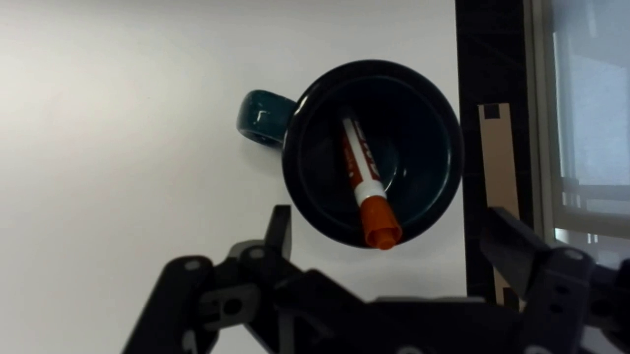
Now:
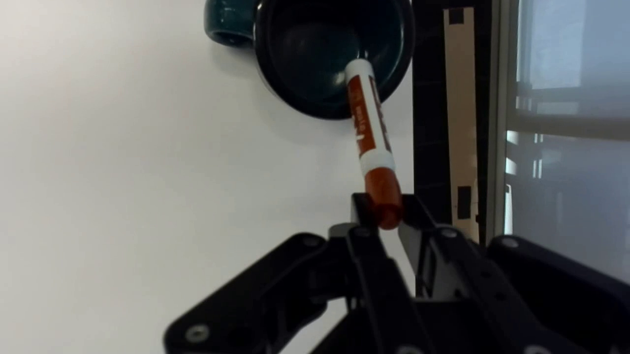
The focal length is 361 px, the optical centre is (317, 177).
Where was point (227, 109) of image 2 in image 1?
[253, 207]
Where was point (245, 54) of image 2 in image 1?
[276, 153]
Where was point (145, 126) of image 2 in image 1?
[165, 222]
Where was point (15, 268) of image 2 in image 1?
out of view
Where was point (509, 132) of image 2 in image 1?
[557, 230]
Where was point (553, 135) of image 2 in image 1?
[608, 236]
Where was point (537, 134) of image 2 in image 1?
[590, 235]
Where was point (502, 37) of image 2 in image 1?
[541, 132]
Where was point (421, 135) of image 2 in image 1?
hidden
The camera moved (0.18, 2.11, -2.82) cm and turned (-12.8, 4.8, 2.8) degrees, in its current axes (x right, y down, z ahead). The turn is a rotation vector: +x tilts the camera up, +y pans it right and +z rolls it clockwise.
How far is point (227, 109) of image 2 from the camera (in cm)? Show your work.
In image 1: (253, 207)
Lens distortion: small
Corrected for the turn = (253, 207) rotated by (12.8, -4.8, -2.8) degrees = (220, 130)
Parallax in y = 130 - 109 = 21 px
Pixels from centre = 130 - 177 = -47 px
Depth = (focal length * move down - pixels from centre * move ahead) / parallax = (361 * 2.11 - (-47) * (-2.82)) / 21 = (761.71 - 132.54) / 21 = 629.17 / 21 = 30.0 cm
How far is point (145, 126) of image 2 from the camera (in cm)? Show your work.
In image 1: (165, 222)
Lens distortion: small
Corrected for the turn = (165, 222) rotated by (12.8, -4.8, -2.8) degrees = (129, 150)
Parallax in y = 150 - 126 = 24 px
Pixels from centre = 150 - 177 = -27 px
Depth = (focal length * move down - pixels from centre * move ahead) / parallax = (361 * 2.11 - (-27) * (-2.82)) / 24 = (761.71 - 76.14) / 24 = 685.57 / 24 = 28.6 cm
